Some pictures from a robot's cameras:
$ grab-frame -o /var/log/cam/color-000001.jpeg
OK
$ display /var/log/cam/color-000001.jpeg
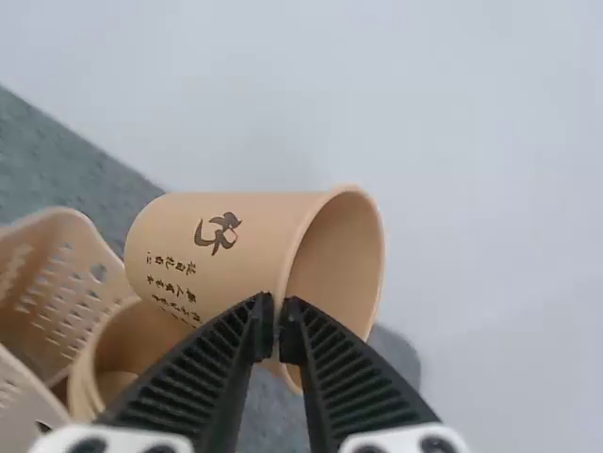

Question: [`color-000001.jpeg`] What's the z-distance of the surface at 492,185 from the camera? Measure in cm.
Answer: 45.4 centimeters

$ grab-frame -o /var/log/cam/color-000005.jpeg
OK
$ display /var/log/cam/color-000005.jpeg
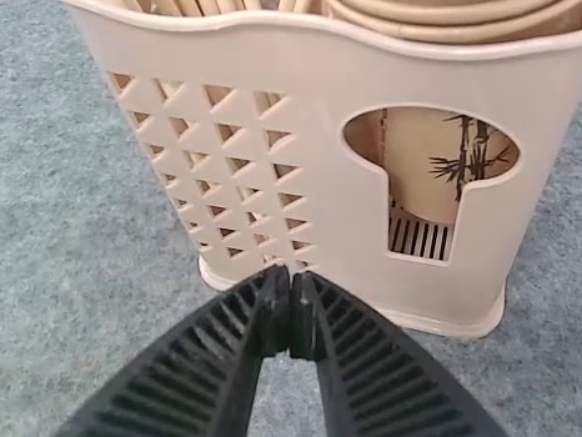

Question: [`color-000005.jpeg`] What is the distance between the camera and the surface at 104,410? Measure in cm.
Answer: 9.0 centimeters

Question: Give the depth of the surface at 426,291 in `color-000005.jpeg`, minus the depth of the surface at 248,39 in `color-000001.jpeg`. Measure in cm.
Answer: -16.3 centimeters

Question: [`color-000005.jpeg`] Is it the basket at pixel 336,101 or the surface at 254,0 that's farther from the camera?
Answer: the surface at 254,0

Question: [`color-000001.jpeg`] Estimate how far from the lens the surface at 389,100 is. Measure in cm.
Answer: 41.7 centimeters

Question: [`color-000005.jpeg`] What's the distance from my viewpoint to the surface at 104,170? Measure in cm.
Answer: 32.3 centimeters

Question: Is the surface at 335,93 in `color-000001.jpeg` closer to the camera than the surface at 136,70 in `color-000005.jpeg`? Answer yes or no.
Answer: no

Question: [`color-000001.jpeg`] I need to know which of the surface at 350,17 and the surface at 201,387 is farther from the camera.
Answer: the surface at 350,17

